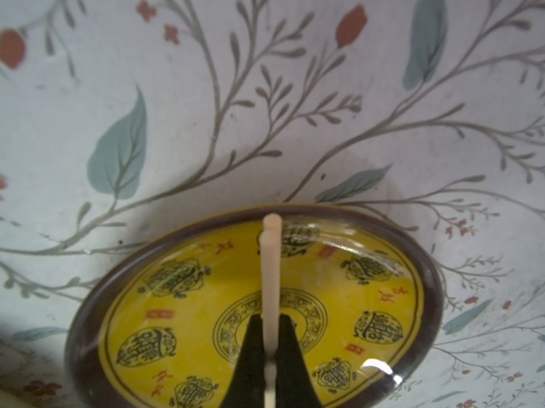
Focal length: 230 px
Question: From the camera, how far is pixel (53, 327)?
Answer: roughly 3.7 inches

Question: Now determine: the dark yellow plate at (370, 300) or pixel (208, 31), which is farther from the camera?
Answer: the dark yellow plate at (370, 300)

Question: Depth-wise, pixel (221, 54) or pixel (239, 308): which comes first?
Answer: pixel (221, 54)

